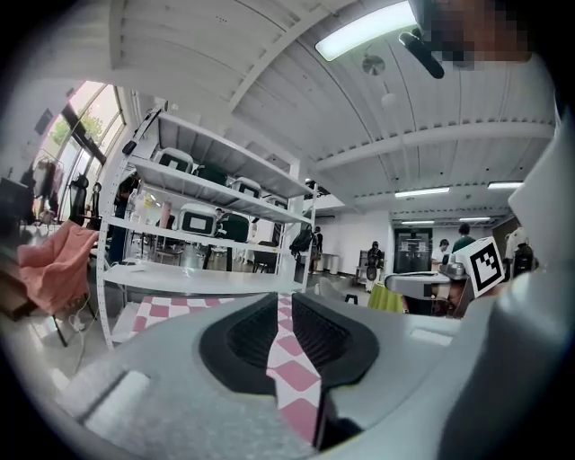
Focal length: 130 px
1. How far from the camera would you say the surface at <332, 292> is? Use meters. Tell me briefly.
The surface at <332, 292> sits about 1.31 m away.
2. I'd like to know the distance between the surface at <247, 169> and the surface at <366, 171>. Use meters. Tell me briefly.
It comes to 2.66 m.
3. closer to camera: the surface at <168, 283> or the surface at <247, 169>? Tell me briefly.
The surface at <168, 283>, by the look of it.
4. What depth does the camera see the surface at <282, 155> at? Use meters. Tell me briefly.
It's about 2.33 m away.
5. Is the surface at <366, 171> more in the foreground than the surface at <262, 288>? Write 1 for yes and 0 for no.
0
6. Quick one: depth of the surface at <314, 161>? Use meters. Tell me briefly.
Its depth is about 2.74 m.
